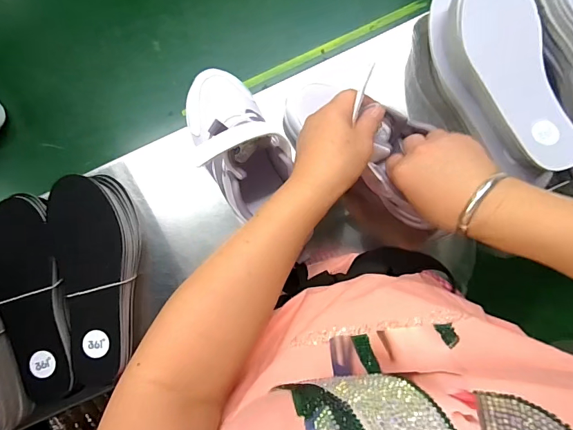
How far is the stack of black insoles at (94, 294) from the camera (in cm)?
42.3
